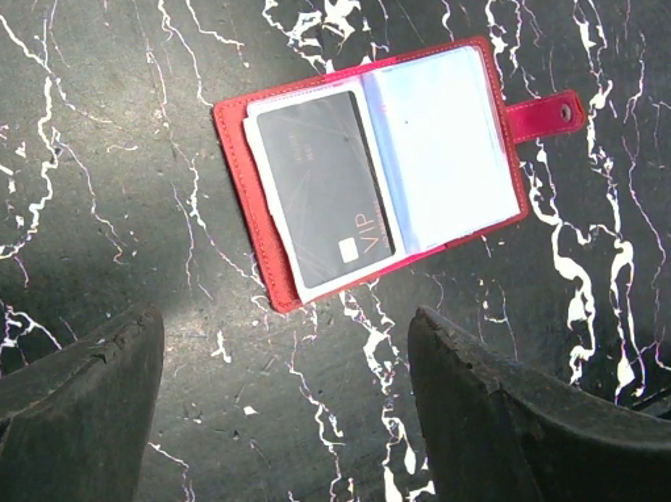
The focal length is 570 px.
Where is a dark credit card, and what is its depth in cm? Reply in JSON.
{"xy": [312, 132], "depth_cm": 27.0}
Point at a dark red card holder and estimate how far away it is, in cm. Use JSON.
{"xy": [547, 116], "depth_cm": 30.5}
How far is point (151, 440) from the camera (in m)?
0.262
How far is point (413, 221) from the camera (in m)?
0.293
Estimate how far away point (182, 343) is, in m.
0.264
